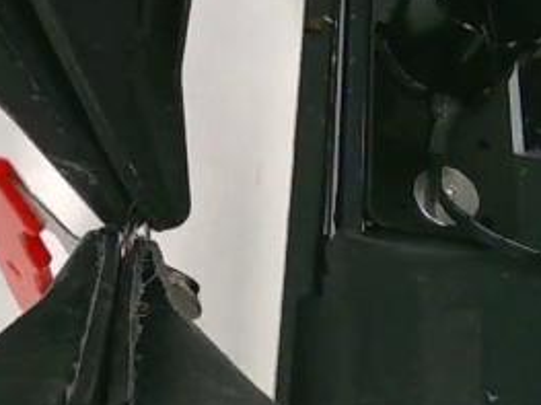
**Question:** Checking: how far is the spot at (x=93, y=31) from my camera right now?
**Answer:** 109 millimetres

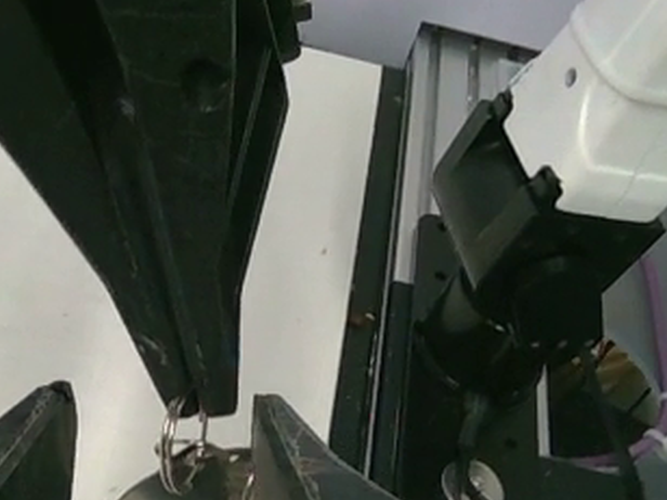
**Question:** Checking: how far is the spot at (x=1, y=332) from my camera right now?
**Answer:** 410 millimetres

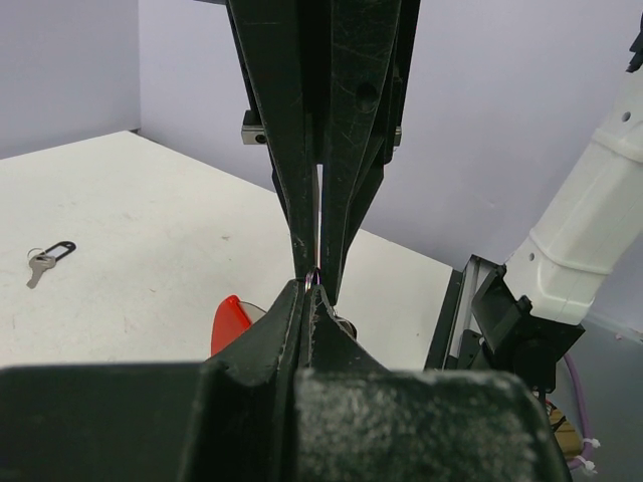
**Question:** Checking: how far is the spot at (x=616, y=423) from my camera right now?
**Answer:** 444 millimetres

